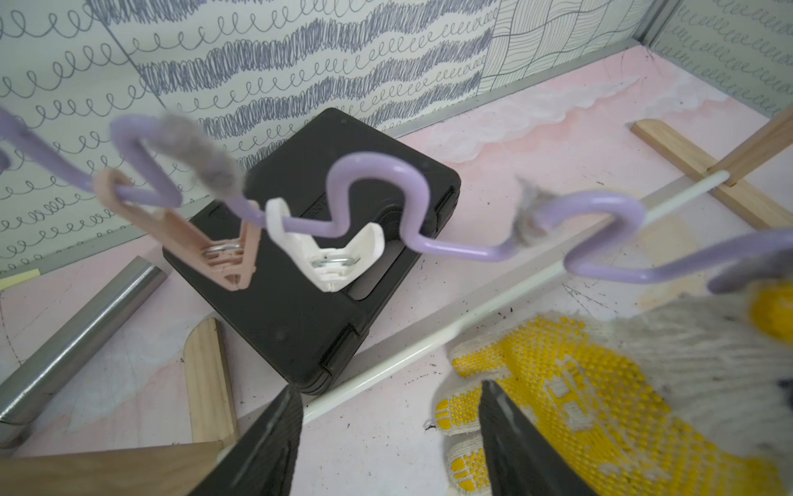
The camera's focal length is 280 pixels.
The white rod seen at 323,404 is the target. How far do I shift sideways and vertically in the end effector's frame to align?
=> Move the gripper 5.3 centimeters to the left and 11.7 centimeters down.
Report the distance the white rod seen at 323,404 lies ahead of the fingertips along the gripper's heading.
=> About 7.9 centimeters along the axis.
